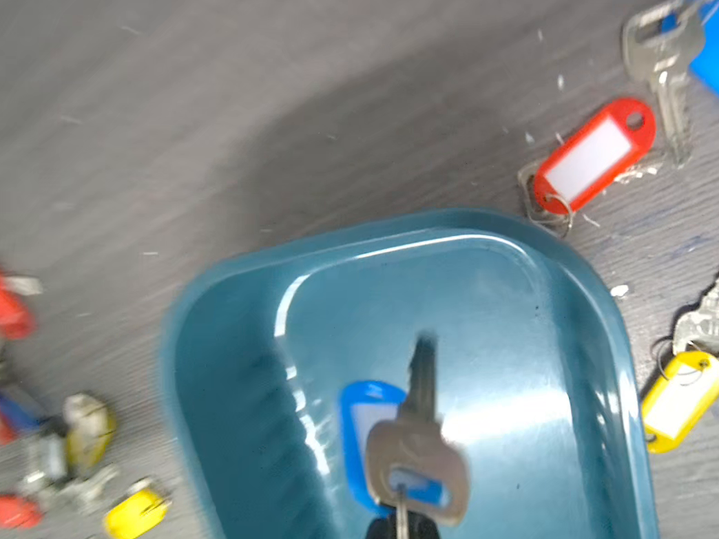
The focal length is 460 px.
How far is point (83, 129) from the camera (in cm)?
23.2
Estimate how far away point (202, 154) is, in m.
0.220
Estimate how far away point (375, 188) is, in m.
0.203
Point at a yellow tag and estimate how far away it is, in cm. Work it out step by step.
Pixel: (686, 389)
Endpoints: (655, 382), (700, 418)
Apparent span = √((700 - 655)² + (418 - 382)²) = 58 px
True span ≈ 2.3 cm
Depth = focal length × true span / apparent span = 460 × 2.3 / 58 = 18.2 cm
